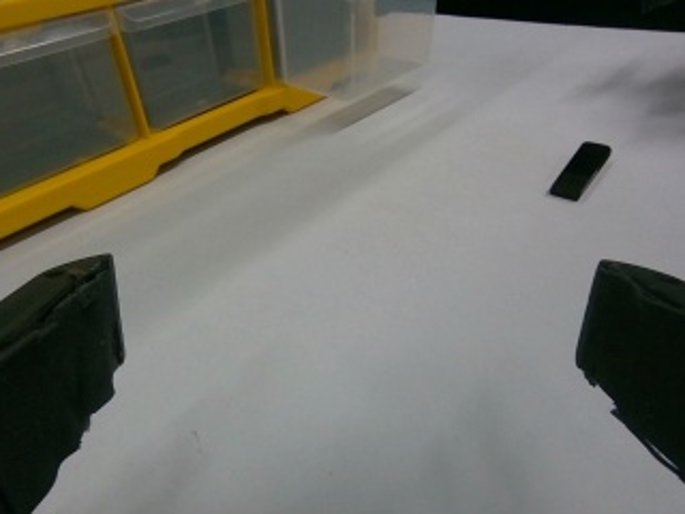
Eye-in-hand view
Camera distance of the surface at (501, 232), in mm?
The surface at (501, 232) sits about 255 mm away.
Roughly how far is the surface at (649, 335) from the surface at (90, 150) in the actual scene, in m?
0.307 m or so.
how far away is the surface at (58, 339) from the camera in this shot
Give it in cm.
It's 6.8 cm away.
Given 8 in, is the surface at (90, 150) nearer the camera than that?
nope
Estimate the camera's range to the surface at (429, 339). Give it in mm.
Depth: 197 mm.
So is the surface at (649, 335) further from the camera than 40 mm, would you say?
yep
